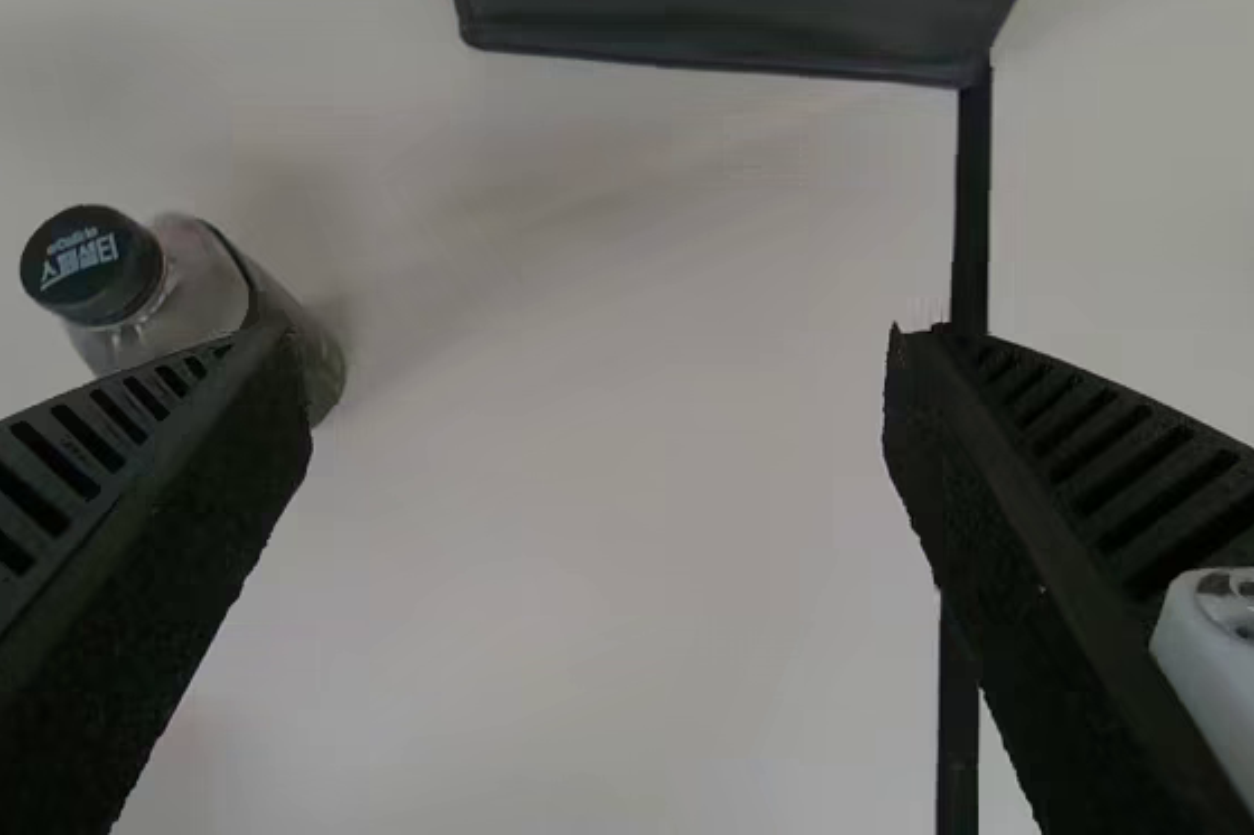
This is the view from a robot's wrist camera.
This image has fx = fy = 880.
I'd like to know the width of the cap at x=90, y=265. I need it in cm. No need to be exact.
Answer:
About 4 cm, judging by the image.
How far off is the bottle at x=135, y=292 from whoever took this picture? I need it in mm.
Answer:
Around 294 mm.
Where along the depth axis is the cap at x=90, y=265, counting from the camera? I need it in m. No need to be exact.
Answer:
About 0.29 m from the camera.
